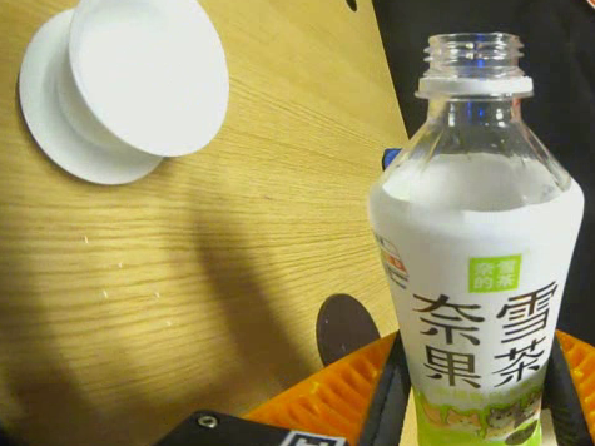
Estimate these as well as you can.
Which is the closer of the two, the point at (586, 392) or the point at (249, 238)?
point at (586, 392)

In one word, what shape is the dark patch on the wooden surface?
Round

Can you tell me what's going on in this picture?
A gripper with orange fingers holds an uncapped bottle with a white and green label above a wooden surface, where a white cup and saucer sit.

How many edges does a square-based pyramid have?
A square-based pyramid has eight edges.

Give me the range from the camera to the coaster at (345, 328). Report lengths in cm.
29.5

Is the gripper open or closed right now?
It is partly open, with its fingers closed around an object.

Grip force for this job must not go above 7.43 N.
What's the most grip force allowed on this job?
7.43 N

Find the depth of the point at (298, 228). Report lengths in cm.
30.1

